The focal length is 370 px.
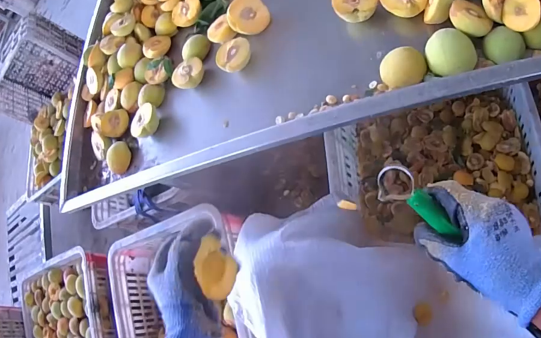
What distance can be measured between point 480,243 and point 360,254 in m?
0.22

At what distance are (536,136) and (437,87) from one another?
242 mm

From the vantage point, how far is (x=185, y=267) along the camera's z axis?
1.141 feet

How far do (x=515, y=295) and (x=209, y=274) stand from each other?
29.8 centimetres

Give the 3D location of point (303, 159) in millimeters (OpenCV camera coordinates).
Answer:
(86, -25, 961)

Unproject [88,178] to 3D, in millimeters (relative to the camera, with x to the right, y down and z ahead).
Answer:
(-424, 17, 780)

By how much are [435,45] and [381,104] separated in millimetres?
114

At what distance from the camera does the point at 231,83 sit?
0.62m

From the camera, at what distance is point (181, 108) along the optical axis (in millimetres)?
668

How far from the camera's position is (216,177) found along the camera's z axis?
1.08 meters

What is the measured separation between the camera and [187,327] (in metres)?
0.32

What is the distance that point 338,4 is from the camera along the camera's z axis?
1.621 feet

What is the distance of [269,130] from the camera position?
0.48m

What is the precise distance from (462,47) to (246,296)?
0.43 m

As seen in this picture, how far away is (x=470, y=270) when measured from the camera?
24.7 centimetres

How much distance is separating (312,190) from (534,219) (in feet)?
1.76

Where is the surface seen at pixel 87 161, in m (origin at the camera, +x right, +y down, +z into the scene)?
(-0.427, -0.023, 0.785)

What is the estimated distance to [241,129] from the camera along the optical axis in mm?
566
